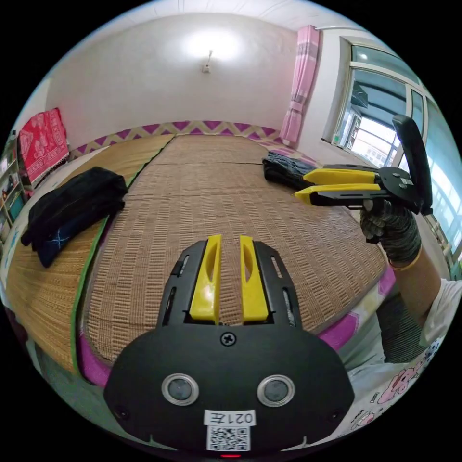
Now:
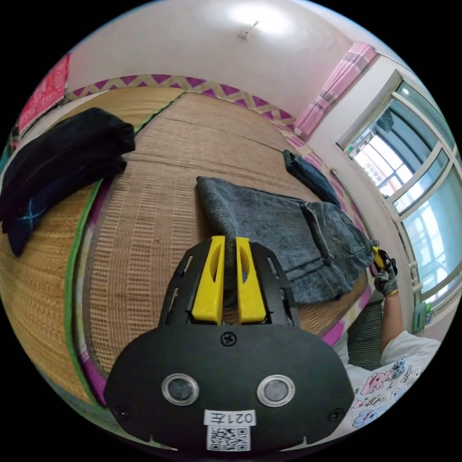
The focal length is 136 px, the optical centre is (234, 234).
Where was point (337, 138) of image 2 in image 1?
[321, 133]
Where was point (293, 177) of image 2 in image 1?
[271, 182]
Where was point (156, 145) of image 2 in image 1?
[146, 187]
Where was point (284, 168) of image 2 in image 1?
[262, 177]
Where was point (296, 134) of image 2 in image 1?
[285, 146]
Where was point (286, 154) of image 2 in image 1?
[263, 162]
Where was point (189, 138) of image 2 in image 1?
[173, 176]
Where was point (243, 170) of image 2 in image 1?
[217, 188]
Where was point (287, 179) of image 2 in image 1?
[263, 185]
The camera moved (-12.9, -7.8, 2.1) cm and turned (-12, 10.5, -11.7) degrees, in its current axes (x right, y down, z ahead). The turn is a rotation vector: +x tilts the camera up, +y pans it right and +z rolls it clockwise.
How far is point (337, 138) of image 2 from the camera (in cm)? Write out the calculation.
Match in image 1: (321, 133)
Lens distortion: too large to triangulate
Estimated depth ≈ 103.8 cm
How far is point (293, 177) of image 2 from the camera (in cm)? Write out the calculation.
Match in image 1: (271, 182)
Lens distortion: too large to triangulate
Estimated depth ≈ 52.5 cm
